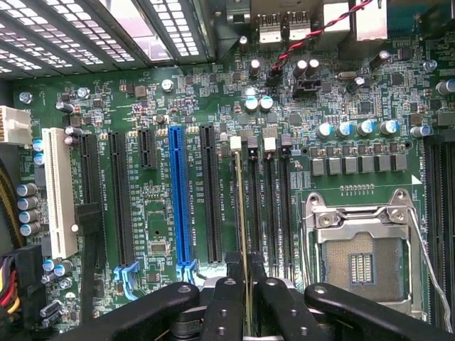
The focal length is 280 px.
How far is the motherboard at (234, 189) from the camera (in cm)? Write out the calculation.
Physical size ≈ 26.4 cm
Edge pixels: (38, 201), (425, 178)
Size in the image = sqrt((425 - 38)^2 + (201 - 178)^2) = 388 px
Depth = focal length * physical size / size in the image = 280 * 26.4 / 388 = 19.1 cm
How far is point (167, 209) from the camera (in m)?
0.19
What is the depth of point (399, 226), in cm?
17.7
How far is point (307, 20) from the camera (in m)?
0.17
